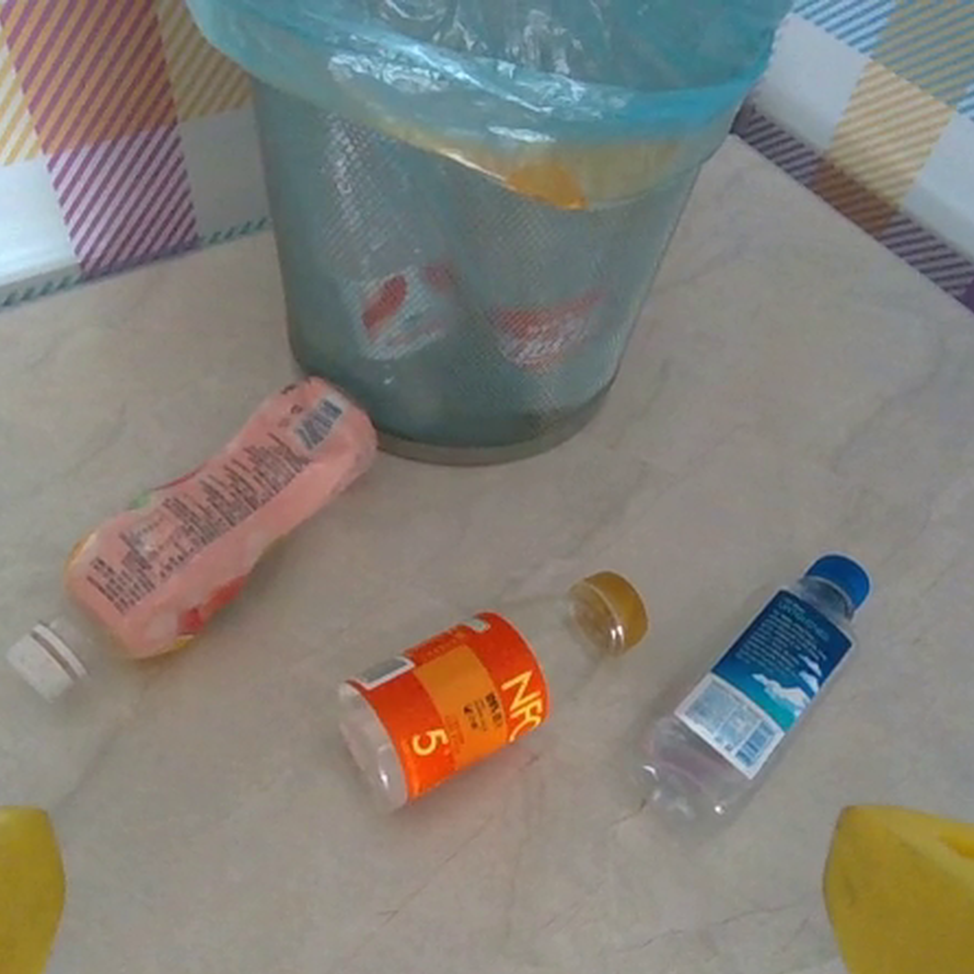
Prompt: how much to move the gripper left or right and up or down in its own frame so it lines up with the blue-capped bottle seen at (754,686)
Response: right 14.0 cm, then down 15.6 cm

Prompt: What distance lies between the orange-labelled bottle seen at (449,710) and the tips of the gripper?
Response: 26.8 cm

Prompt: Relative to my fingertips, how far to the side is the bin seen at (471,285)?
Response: right 1.6 cm

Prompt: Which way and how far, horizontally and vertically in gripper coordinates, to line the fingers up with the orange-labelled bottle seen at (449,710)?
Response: right 0.5 cm, then down 15.2 cm

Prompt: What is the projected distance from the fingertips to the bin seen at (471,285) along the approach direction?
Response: 33.4 cm

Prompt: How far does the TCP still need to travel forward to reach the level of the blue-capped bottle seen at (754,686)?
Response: 24.0 cm

